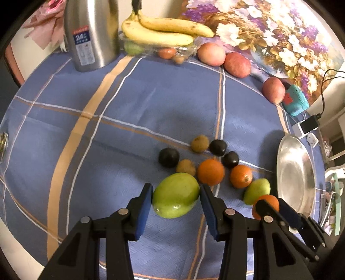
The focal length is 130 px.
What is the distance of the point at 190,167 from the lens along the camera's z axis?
16.5cm

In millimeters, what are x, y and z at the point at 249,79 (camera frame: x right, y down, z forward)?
(224, -215, 306)

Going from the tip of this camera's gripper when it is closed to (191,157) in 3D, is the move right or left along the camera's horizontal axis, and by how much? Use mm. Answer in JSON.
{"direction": "right", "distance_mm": 25}

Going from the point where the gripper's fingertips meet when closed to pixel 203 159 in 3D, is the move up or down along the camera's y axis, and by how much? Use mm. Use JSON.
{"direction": "up", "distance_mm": 23}

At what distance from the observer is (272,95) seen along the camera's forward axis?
0.860 feet

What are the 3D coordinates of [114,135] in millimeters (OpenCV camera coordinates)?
(-88, -23, 178)

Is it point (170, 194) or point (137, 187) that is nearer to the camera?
point (170, 194)

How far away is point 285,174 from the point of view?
22.1 cm

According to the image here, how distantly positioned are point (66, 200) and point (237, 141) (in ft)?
0.965

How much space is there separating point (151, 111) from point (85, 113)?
11.5cm

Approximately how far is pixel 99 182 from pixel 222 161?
0.594 feet

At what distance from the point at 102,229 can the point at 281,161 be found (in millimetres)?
333

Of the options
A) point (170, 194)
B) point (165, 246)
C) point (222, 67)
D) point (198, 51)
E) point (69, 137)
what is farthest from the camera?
point (222, 67)

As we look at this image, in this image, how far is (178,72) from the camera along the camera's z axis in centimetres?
24.7

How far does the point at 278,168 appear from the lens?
0.595ft

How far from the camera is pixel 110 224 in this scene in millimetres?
61

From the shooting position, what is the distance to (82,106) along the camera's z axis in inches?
7.20

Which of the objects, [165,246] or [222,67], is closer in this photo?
[165,246]

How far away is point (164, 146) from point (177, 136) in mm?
26

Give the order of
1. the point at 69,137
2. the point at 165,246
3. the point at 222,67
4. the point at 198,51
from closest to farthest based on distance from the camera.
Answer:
the point at 165,246 < the point at 69,137 < the point at 198,51 < the point at 222,67

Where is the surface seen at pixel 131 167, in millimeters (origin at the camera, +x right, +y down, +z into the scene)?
(-57, 22, 169)

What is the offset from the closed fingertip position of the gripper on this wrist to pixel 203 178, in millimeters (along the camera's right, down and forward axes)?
(37, 0, 33)

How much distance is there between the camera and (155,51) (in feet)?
0.776

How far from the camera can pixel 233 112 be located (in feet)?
0.774

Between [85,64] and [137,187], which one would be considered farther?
[85,64]

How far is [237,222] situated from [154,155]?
0.139 m

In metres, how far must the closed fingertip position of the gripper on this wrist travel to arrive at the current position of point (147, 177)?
0.052
